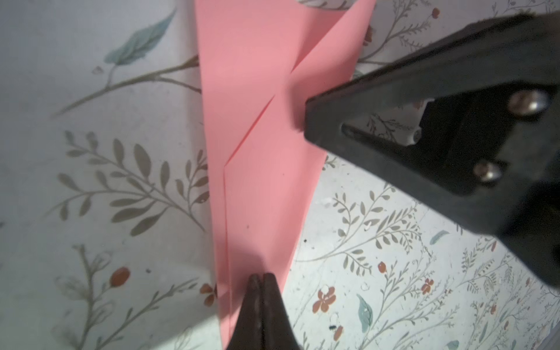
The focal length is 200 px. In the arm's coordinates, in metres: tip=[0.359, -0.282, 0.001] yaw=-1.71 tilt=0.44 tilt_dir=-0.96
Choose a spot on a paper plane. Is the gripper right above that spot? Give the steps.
Paper plane: pixel (260, 181)
Going straight down, the gripper lands at: (258, 279)
Error right in the picture ~ 0.001 m
Error up in the picture ~ 0.047 m
Picture right, in the arm's axes = (cos(yaw), sin(yaw)) = (cos(-1.71), sin(-1.71)) = (-0.139, -0.990)
Picture up, in the arm's axes = (-sin(yaw), cos(yaw)) = (0.990, -0.139)
Move = error right * picture right + error up * picture up = 0.001 * (-0.139, -0.990) + 0.047 * (0.990, -0.139) = (0.046, -0.008) m
Goal = tip + move = (0.359, -0.282) + (0.046, -0.008) = (0.405, -0.290) m
Distance to move = sqrt(0.046**2 + (-0.008)**2) = 0.047 m
Lined up (within 0.02 m)? 0.047 >= 0.02, so no
